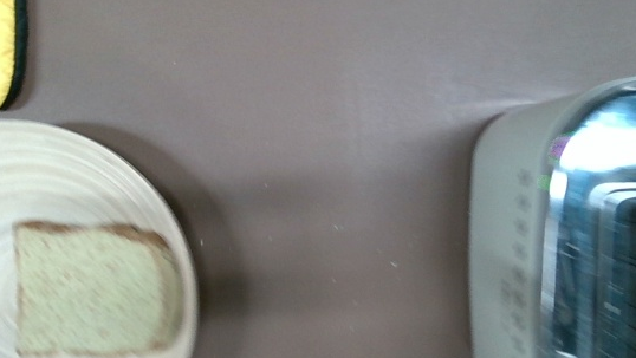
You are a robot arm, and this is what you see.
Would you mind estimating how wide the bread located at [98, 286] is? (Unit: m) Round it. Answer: 0.15 m
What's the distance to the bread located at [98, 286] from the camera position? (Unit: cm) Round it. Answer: 39 cm
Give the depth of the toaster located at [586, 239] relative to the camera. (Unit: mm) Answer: 207 mm
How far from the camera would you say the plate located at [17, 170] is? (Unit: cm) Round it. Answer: 39 cm
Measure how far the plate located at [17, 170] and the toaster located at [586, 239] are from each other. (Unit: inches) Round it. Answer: 17 in
